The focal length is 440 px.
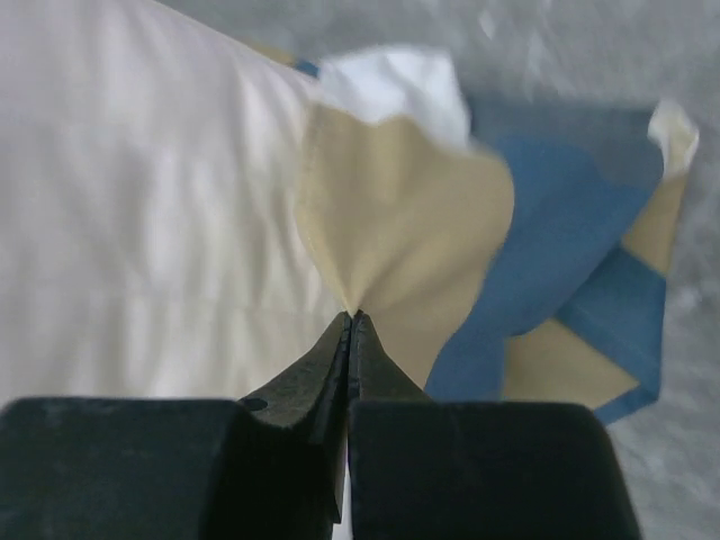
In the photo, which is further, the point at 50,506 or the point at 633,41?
the point at 633,41

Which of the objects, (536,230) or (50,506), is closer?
(50,506)

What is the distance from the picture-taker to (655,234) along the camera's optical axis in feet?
1.157

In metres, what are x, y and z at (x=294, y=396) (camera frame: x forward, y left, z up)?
(0.079, 0.013, -0.023)

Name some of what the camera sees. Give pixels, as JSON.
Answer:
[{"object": "pillow", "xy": [135, 225]}]

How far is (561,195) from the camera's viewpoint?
12.80 inches

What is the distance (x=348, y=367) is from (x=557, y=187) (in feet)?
0.922

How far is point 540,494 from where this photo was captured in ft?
0.097

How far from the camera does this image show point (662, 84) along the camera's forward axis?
0.360m

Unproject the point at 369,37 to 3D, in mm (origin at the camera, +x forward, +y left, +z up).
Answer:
(399, 0, 209)

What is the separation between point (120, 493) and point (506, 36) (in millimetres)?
432

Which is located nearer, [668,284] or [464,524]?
[464,524]

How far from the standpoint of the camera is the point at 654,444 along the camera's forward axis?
0.363 meters

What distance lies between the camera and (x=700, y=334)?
1.171 feet

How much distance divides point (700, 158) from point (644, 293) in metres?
0.120

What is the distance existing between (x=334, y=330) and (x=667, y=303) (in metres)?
0.349

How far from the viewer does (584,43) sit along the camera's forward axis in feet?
1.211

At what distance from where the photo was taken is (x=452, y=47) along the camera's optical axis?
387mm
